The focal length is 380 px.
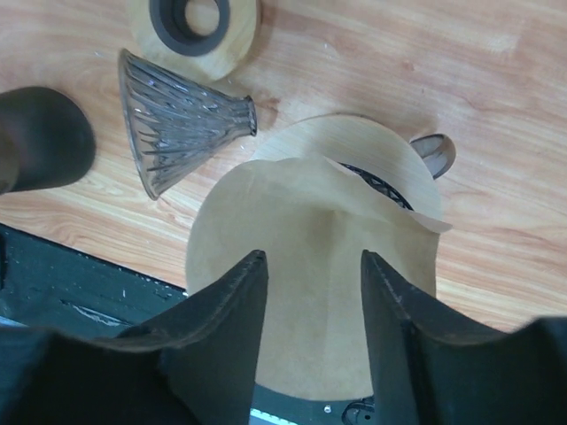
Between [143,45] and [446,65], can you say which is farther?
[143,45]

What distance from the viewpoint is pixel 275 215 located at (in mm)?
163

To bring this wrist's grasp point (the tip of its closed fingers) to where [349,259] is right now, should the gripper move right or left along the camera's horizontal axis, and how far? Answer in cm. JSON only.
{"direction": "right", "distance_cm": 2.6}

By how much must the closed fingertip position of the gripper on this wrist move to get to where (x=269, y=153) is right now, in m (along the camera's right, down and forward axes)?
(-0.014, -0.050, 0.063)

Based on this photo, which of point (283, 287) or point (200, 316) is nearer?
point (200, 316)

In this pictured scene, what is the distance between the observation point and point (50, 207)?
0.401 m

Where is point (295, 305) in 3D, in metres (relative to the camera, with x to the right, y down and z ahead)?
(0.006, 0.043, 0.176)

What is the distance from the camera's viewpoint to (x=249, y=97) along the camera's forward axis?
293mm

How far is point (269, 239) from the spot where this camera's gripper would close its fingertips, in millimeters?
22

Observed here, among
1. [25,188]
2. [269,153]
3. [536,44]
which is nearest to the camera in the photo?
[269,153]

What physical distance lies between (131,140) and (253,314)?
0.171m

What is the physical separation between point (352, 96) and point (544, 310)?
250 mm

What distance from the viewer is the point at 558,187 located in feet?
0.911

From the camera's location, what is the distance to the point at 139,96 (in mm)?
247

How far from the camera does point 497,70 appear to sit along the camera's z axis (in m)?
0.261

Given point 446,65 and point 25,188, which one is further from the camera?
point 25,188

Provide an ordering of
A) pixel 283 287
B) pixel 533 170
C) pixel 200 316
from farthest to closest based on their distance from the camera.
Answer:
pixel 533 170 > pixel 283 287 > pixel 200 316

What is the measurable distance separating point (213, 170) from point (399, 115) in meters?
0.165

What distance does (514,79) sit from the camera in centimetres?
26.1

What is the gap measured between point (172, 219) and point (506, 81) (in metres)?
0.306

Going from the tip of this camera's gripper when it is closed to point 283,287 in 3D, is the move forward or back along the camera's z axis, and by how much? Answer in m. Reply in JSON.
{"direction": "forward", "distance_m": 0.025}

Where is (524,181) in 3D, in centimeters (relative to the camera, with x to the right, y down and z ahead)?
(18.9, -2.4, 28.3)

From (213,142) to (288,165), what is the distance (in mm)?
164

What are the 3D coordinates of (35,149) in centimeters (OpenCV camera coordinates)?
(-19.2, -4.9, 31.1)

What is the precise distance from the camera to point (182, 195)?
0.359 m

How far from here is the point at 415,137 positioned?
0.956 feet

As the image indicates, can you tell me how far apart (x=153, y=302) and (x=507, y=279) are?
0.344 m
